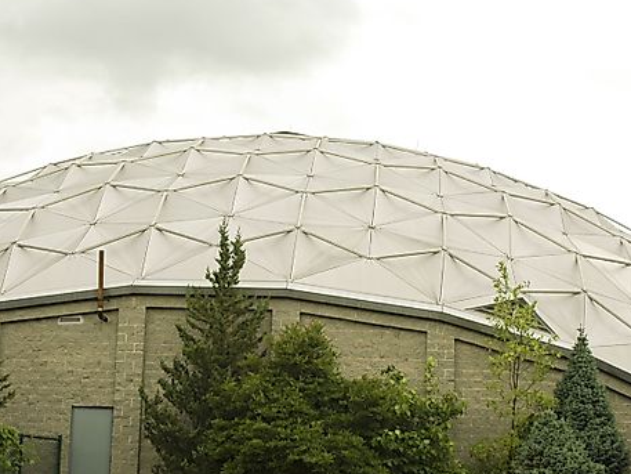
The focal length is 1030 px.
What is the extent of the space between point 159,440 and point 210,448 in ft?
5.18

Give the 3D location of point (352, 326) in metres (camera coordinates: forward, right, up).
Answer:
(24.75, 0.90, -2.17)

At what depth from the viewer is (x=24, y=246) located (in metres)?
28.6

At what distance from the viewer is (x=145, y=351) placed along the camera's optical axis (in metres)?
24.8

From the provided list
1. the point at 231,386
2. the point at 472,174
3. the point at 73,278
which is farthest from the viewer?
the point at 472,174

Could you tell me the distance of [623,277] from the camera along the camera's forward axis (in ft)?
97.9

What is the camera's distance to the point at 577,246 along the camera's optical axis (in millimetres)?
30643

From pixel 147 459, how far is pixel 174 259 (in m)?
5.26

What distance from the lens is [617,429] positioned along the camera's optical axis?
75.9ft

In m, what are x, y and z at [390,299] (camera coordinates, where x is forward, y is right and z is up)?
(24.97, 1.81, -1.51)

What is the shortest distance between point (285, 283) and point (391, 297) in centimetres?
262

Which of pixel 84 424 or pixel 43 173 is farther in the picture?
pixel 43 173

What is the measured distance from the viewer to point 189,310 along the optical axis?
23409 mm

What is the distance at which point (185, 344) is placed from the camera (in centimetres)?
2294

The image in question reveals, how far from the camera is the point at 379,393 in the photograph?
71.7ft

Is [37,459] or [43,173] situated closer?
[37,459]

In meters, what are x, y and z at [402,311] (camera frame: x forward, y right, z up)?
(24.65, 2.09, -1.79)

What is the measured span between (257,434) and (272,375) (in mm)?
1577

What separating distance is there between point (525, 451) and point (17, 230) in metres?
16.4

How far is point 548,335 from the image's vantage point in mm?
24705

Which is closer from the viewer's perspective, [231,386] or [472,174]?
[231,386]

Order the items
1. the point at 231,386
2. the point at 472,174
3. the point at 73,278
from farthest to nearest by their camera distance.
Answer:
1. the point at 472,174
2. the point at 73,278
3. the point at 231,386

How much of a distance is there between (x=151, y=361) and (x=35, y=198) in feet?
34.5
